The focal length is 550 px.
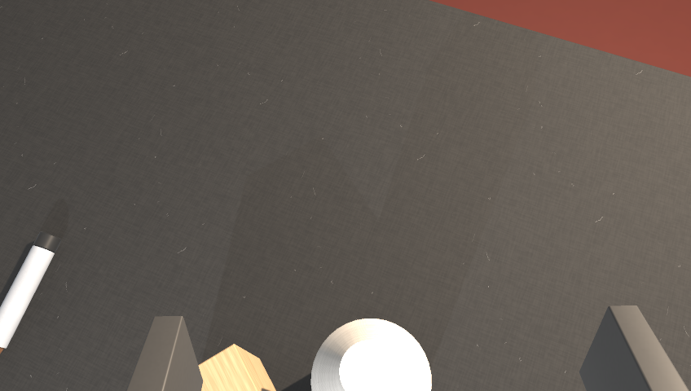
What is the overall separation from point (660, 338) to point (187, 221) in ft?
1.272

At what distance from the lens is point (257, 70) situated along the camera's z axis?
532 mm

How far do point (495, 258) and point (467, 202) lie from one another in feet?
0.173

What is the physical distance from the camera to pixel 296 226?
469 millimetres

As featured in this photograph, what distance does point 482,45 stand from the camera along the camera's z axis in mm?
530

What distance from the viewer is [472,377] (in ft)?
1.364

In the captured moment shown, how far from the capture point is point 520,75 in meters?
0.515

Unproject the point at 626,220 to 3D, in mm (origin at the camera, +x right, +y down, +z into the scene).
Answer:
(231, 20, 457)

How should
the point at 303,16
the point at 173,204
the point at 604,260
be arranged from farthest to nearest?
1. the point at 303,16
2. the point at 173,204
3. the point at 604,260

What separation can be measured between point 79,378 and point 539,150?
0.421 m

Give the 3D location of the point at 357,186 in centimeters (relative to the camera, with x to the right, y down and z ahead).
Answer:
(1.0, -0.7, 48.0)

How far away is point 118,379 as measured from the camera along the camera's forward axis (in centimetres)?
42.8

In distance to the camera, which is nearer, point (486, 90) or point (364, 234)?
point (364, 234)

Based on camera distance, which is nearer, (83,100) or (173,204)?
(173,204)

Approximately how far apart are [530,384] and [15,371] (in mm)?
396

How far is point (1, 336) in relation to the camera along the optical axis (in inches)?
16.93

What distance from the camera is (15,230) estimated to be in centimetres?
48.0
